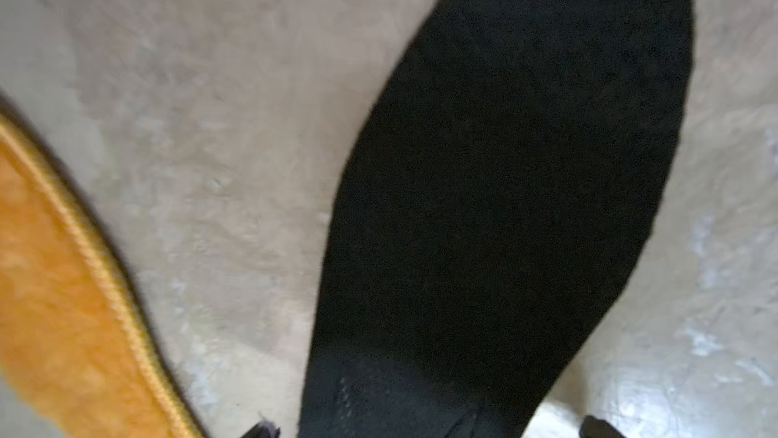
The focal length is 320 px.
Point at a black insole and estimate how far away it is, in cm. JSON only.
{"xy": [506, 172], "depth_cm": 8.4}
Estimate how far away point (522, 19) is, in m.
0.074
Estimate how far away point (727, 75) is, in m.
0.073
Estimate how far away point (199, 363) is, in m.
0.124
